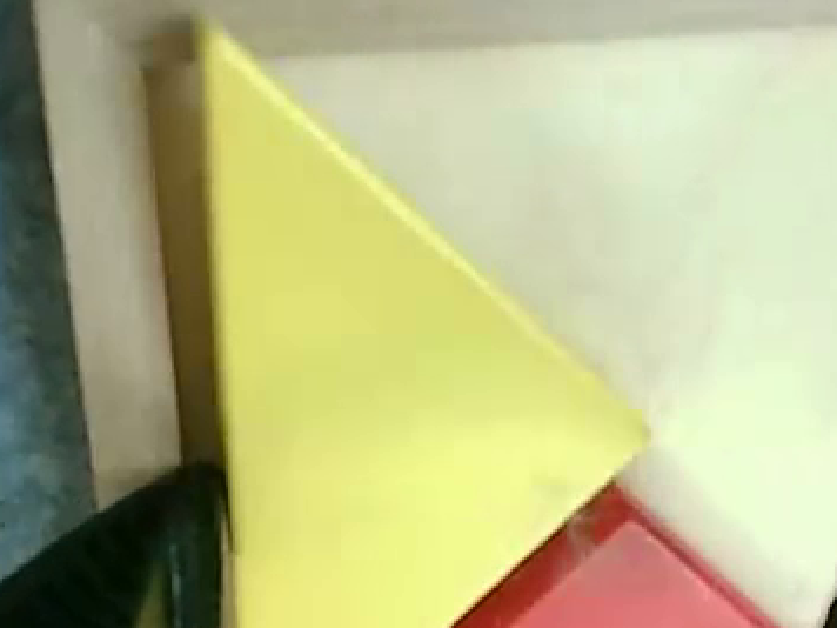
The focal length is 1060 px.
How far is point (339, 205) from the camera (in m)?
0.104
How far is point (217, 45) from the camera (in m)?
0.097
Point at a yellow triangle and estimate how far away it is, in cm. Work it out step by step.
Location: (414, 436)
Edge pixels: (221, 414), (605, 389)
Apparent size = √((605 − 221)² + (414 − 389)²) = 385 px
True size ≈ 4.2 cm
Depth = focal length × true size ÷ apparent size = 1060 × 4.2 ÷ 385 = 11.6 cm
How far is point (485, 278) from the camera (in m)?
0.110
